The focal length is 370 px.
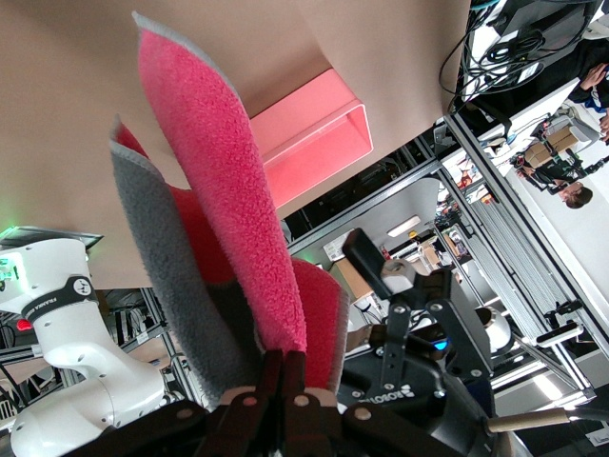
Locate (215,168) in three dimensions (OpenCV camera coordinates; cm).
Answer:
(-3.9, -2.7, 15.5)

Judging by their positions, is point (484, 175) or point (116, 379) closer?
point (116, 379)

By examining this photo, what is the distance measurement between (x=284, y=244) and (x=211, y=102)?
0.068 m

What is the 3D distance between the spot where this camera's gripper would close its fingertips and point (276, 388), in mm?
36

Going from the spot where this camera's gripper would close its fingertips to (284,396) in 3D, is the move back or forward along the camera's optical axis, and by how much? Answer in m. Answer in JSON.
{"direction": "back", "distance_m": 0.042}

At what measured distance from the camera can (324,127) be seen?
0.726m

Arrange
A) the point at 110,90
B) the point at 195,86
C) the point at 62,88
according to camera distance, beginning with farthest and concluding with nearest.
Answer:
1. the point at 110,90
2. the point at 62,88
3. the point at 195,86

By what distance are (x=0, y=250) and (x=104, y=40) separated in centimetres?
53.5

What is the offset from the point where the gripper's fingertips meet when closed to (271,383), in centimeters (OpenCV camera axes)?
(-0.2, -0.8, -3.3)

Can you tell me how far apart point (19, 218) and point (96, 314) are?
0.244m

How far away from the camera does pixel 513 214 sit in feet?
4.103

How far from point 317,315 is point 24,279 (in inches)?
31.10

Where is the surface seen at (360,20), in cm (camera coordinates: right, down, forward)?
(9.2, -37.0, 63.9)

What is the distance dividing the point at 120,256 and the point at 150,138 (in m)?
0.502

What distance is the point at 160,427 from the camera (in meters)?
0.102

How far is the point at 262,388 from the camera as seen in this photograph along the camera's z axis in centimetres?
12.8

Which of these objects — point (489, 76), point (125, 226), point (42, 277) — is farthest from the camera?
point (489, 76)

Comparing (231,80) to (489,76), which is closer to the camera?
(231,80)

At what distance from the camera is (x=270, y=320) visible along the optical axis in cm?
15.5

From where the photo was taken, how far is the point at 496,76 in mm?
1167

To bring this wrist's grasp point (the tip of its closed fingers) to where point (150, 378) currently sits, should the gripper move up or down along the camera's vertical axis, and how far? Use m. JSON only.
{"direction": "down", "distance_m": 0.258}

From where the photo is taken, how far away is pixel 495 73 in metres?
1.143

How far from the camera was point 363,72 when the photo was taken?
0.793 m

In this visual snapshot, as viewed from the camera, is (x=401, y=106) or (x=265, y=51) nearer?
(x=265, y=51)

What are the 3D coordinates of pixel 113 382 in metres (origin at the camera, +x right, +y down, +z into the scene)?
(-0.389, 0.300, 0.733)

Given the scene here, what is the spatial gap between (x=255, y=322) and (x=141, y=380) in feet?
2.477

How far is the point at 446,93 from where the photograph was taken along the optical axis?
3.678 ft
